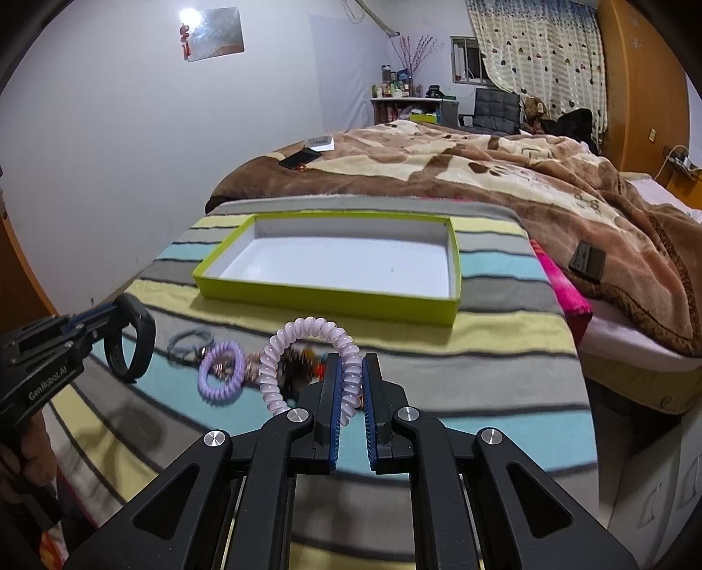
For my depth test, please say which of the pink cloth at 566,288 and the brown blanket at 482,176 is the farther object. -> the brown blanket
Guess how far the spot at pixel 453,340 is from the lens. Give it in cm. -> 21.2 centimetres
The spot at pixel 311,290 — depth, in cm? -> 23.7 centimetres
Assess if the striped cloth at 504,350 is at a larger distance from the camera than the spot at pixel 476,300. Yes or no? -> no
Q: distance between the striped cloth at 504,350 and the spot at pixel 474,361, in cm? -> 3.0 centimetres
